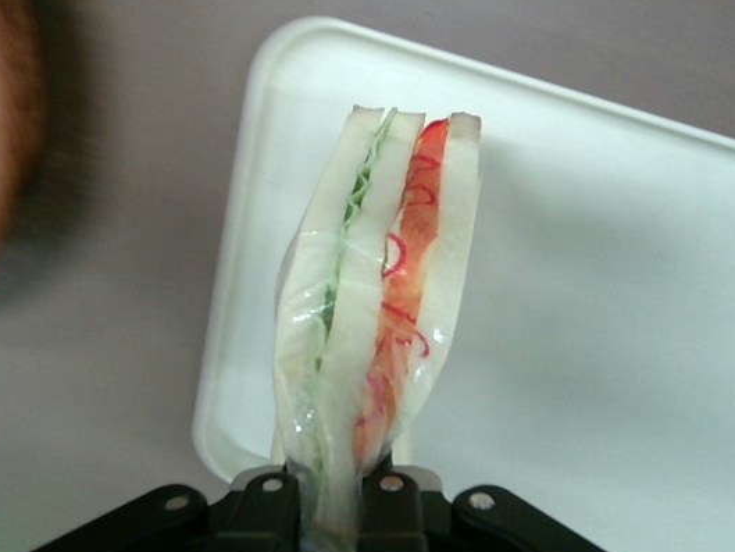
(1) I need the actual distance from the sandwich @ (x=378, y=289) to the point at (x=329, y=264), not the on-screen one. Answer in mm.
Solution: 13mm.
(2) Tell me the distance between the point at (x=510, y=394) and the point at (x=581, y=245).
[1] 44mm
[2] 89mm
Solution: [2] 89mm
(3) The sandwich @ (x=378, y=289) — depth?
[1] 214mm
[2] 357mm
[3] 128mm
[4] 596mm
Solution: [3] 128mm
(4) Given 100mm, is the point at (x=555, y=374) nearer the camera than that?
[1] Yes
[2] No
Solution: [2] No
(5) What's the distance from my viewpoint to the point at (x=602, y=11)?
[1] 410mm
[2] 113mm
[3] 59mm
[4] 215mm
Solution: [4] 215mm
